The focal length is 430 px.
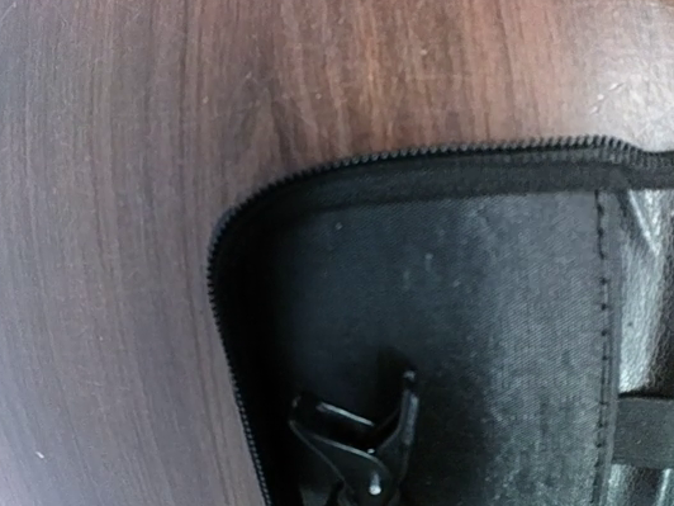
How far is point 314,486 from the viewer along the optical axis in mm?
102

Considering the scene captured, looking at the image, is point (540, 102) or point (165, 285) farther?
point (165, 285)

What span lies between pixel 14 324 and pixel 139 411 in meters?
0.075

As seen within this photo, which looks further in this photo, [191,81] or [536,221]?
[191,81]

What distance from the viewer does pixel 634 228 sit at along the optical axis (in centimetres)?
6.9

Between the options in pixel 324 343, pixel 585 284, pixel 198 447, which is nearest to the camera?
pixel 585 284

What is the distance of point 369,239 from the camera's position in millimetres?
87

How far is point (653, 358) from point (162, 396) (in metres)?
0.129

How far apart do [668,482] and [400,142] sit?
0.099m

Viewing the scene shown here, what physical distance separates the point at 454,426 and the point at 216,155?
0.084m

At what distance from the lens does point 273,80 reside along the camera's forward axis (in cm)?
9.3

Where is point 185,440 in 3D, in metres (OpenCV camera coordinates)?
(-0.047, 0.056, 0.116)

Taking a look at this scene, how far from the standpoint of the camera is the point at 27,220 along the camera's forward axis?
128 millimetres

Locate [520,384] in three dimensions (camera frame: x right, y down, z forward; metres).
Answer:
(0.038, 0.027, 0.080)

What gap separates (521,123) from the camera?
0.078 meters

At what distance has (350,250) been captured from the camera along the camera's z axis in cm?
8.9

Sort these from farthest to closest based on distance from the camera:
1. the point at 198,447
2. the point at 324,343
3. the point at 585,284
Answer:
the point at 198,447, the point at 324,343, the point at 585,284

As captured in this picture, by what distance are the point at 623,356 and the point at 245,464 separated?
102mm

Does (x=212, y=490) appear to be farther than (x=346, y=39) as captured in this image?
Yes

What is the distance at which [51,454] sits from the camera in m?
0.147

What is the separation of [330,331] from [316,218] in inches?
0.98

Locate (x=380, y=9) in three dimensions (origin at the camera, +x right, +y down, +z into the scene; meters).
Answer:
(0.009, -0.054, 0.084)

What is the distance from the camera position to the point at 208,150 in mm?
100
